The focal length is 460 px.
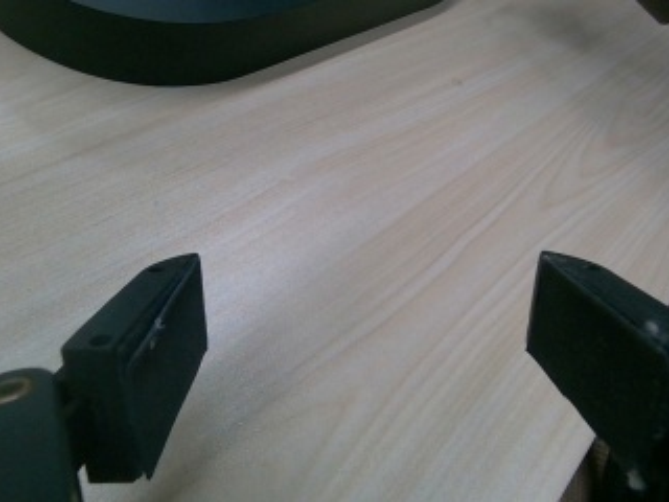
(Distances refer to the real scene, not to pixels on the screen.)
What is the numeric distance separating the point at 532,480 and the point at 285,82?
18.2 cm

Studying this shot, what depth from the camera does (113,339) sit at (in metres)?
0.06

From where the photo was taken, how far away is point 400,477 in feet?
0.45

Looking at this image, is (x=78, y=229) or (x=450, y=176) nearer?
(x=78, y=229)

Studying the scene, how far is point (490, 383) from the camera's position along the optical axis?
163 millimetres

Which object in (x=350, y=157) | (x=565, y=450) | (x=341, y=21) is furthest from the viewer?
(x=341, y=21)

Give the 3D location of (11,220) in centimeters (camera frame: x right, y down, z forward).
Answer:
(-9.9, -0.9, 13.6)

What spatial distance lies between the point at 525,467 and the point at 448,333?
0.163 ft

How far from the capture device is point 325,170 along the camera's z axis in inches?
7.31

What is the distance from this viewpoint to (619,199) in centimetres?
24.2

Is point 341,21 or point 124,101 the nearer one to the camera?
point 124,101

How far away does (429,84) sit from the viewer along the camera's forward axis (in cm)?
23.7

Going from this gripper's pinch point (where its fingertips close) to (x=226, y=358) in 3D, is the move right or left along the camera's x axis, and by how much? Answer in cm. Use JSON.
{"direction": "left", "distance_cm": 4.0}

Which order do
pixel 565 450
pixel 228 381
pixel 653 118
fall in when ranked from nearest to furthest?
pixel 228 381, pixel 565 450, pixel 653 118

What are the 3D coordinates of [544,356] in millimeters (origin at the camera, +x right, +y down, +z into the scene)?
(42, 21, 92)

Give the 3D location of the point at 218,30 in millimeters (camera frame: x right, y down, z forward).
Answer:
(-43, -82, 167)

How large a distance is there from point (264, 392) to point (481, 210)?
0.13 metres

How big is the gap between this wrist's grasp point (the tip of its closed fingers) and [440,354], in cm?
6.4

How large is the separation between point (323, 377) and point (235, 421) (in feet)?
0.10

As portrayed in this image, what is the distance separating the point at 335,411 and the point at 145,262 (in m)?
0.08

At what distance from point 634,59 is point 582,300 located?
1.118ft

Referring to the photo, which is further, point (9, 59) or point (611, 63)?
point (611, 63)

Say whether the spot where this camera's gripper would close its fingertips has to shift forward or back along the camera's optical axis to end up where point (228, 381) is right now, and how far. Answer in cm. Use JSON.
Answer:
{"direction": "forward", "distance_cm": 2.1}

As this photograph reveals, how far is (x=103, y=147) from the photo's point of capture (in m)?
0.16

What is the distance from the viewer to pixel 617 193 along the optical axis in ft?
0.80

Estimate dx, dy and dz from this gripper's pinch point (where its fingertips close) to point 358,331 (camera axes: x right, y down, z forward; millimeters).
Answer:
(1, 20, 42)

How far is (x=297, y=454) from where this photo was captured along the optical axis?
13.1 centimetres
